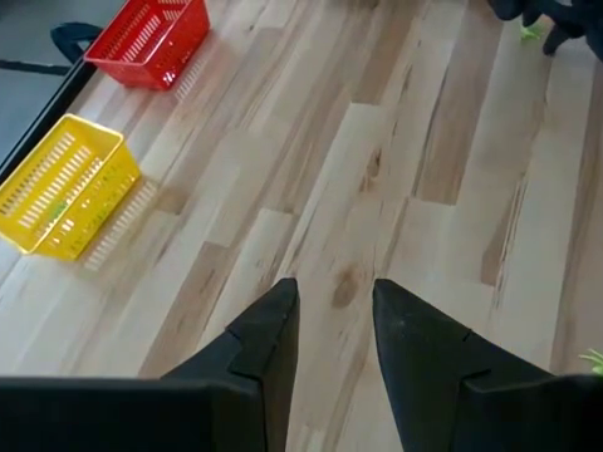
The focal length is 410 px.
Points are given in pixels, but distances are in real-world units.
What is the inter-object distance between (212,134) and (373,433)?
351mm

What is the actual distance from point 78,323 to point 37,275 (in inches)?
3.67

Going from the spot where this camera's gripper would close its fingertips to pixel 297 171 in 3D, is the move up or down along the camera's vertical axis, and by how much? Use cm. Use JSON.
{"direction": "up", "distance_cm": 7.5}

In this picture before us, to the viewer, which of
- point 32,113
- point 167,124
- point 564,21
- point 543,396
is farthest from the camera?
point 32,113

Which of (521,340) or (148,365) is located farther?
(148,365)

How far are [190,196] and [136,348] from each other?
0.16m

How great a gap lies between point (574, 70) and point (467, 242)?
207 millimetres

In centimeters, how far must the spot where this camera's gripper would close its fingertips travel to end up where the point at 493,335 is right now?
23.4

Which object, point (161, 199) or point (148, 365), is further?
point (161, 199)

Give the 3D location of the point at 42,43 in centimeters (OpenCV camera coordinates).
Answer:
(-158.2, -111.4, 246.8)

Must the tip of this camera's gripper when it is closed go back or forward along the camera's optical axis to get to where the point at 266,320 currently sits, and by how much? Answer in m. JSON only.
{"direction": "back", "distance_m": 0.031}

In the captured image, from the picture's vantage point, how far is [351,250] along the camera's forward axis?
14.11 inches

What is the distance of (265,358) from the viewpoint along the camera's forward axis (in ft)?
0.21

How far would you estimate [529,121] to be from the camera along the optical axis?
0.37 meters

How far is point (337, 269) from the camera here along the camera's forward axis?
1.160 ft

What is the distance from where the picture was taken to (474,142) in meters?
0.38

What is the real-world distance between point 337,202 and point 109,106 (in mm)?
369

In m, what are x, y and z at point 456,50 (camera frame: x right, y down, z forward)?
(0.165, -0.187, 0.432)

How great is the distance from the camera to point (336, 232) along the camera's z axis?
1.216 ft

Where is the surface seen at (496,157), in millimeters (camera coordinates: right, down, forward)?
(174, -61, 361)

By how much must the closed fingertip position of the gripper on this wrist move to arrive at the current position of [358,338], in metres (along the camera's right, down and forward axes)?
(0.035, 0.069, 0.212)

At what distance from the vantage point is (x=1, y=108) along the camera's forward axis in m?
2.26

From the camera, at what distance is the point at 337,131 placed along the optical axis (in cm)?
42.6

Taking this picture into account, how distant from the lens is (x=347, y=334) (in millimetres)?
325

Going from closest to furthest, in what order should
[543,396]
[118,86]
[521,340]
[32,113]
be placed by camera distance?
[543,396], [521,340], [118,86], [32,113]

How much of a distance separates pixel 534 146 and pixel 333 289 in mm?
218

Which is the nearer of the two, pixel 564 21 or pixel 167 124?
pixel 564 21
